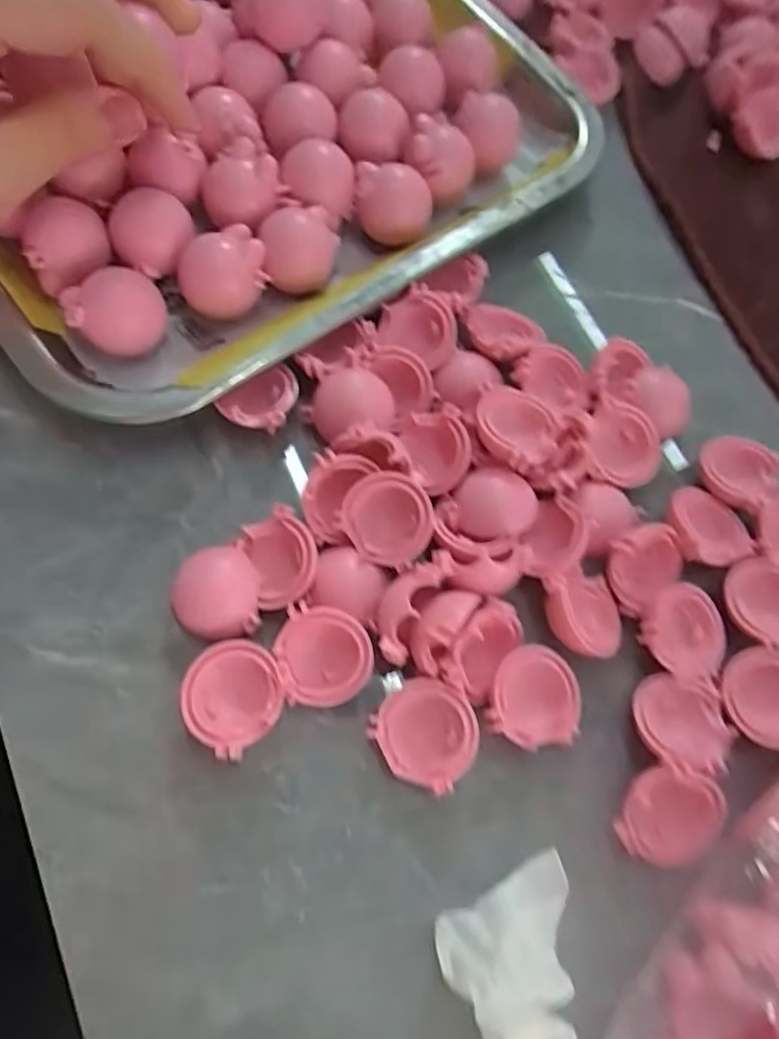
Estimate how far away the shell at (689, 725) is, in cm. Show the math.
Opposite edges: (631, 707), (735, 736)
Actual span ≈ 3.4 cm
Span in the image = sqrt((735 - 631)^2 + (736 - 707)^2) = 108 px
Focal length ≈ 650 px
Depth = focal length * actual span / span in the image = 650 * 3.4 / 108 = 20.5 cm
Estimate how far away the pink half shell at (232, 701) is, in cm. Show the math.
Opposite edges: (232, 640), (232, 762)
Actual span ≈ 3.7 cm
Span in the image = 762 - 640 = 122 px
Depth = focal length * actual span / span in the image = 650 * 3.7 / 122 = 19.7 cm
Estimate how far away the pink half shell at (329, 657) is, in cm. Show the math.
Opposite edges: (323, 606), (323, 709)
Actual span ≈ 3.1 cm
Span in the image = 709 - 606 = 103 px
Depth = focal length * actual span / span in the image = 650 * 3.1 / 103 = 19.6 cm
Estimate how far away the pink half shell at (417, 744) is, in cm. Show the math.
Opposite edges: (381, 703), (473, 764)
Actual span ≈ 3.4 cm
Span in the image = sqrt((473 - 381)^2 + (764 - 703)^2) = 110 px
Depth = focal length * actual span / span in the image = 650 * 3.4 / 110 = 20.1 cm
